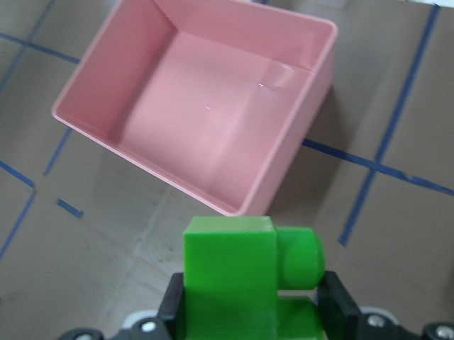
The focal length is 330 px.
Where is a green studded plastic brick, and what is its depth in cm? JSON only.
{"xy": [242, 258], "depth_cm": 13.4}
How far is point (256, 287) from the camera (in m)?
0.134
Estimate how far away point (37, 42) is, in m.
0.696
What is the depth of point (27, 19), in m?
0.741
